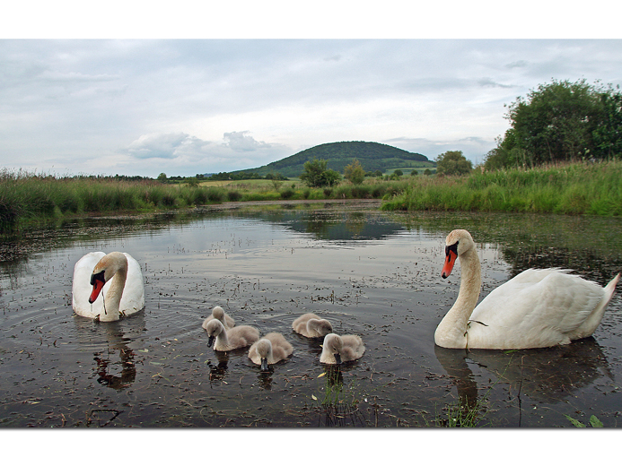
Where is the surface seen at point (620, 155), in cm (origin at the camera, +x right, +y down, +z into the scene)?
(549, -138, 777)

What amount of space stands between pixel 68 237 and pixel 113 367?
418 inches

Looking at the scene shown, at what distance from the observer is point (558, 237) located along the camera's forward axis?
37.9 feet

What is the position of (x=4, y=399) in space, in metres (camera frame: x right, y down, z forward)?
(-2.62, 1.42, 3.76)

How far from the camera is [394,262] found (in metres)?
9.56

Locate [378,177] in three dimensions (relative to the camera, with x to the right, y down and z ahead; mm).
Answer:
(8377, -6869, 54694)

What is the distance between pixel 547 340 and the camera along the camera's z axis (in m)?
4.68

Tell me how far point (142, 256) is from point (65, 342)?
5.72 m

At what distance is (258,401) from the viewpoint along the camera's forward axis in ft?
12.1

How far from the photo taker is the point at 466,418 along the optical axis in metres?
3.43

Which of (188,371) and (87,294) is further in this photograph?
(87,294)

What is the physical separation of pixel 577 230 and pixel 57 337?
12.7 meters

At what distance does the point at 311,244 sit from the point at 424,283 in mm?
5863

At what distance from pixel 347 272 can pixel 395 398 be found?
4966mm

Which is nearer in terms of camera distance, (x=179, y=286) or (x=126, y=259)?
(x=126, y=259)

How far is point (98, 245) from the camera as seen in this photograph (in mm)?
11392

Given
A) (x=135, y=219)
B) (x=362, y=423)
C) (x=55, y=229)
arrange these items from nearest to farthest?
(x=362, y=423), (x=55, y=229), (x=135, y=219)

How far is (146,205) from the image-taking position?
29.0 metres

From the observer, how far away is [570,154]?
13.0m

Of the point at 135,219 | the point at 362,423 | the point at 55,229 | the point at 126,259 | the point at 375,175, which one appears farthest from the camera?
the point at 375,175

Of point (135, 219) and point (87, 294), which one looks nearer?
point (87, 294)

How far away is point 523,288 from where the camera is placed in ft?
16.2

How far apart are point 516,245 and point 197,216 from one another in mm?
18489
